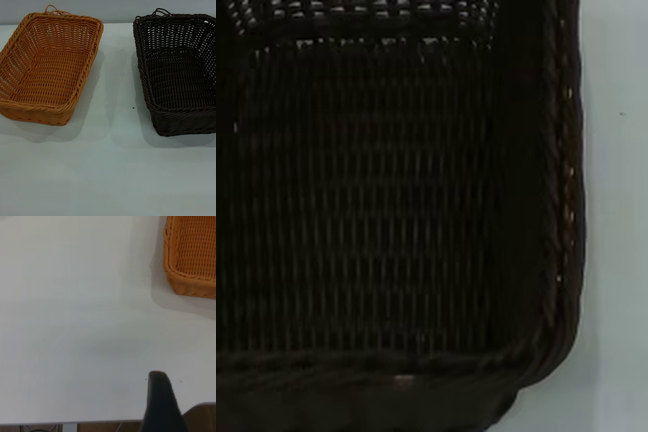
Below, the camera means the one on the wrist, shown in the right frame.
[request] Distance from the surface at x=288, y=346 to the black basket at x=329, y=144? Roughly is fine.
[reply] Roughly 5 inches
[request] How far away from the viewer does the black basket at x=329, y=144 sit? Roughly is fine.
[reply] Roughly 26 inches
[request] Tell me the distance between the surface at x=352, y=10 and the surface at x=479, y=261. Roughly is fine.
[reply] Roughly 7 inches
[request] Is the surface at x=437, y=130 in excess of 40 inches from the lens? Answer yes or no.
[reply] No
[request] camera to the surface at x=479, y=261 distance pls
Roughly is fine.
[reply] Roughly 24 inches
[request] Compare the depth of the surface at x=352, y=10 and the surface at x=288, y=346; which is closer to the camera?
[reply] The surface at x=288, y=346
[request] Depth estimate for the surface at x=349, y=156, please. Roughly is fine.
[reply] Roughly 25 inches
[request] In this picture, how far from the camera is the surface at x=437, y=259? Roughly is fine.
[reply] Roughly 24 inches
